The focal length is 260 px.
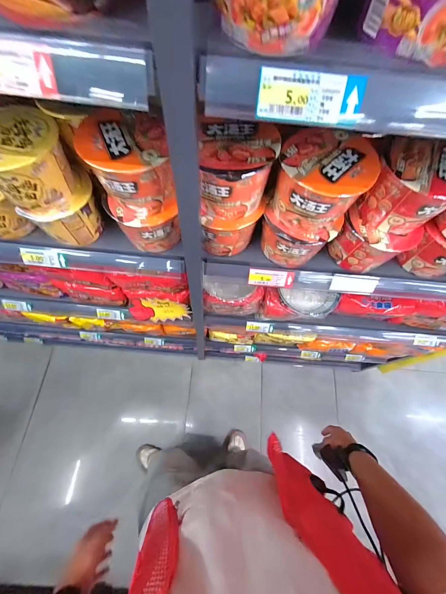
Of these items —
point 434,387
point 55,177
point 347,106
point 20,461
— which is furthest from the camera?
point 434,387

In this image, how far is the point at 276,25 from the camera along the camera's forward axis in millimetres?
207

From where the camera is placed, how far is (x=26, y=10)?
0.21 m

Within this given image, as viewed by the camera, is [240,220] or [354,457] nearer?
[240,220]

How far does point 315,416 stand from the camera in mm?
1397

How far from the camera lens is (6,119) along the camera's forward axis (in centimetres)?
37.8

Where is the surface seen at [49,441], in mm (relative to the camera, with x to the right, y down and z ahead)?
(-951, 795, 1434)

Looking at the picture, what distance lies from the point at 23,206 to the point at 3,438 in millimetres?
1531

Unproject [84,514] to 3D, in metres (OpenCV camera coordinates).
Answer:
(-0.717, 1.131, 1.355)

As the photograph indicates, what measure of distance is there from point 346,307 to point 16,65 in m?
0.80

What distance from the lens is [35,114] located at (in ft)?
1.26

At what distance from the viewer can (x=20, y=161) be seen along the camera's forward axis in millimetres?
355

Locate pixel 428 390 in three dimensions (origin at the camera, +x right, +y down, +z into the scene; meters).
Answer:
(1.237, 0.563, 1.572)

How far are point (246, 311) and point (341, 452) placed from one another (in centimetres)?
41.8

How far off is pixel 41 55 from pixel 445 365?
207.7 cm

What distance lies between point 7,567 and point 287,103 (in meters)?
2.01

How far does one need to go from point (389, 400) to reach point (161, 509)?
1472 mm

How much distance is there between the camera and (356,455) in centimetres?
51.9

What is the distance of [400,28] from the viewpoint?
0.22 metres

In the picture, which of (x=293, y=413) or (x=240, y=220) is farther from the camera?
(x=293, y=413)

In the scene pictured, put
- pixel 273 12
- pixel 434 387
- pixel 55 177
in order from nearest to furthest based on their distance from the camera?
pixel 273 12 → pixel 55 177 → pixel 434 387

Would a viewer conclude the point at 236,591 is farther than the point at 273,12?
Yes

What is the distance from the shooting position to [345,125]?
0.824 ft
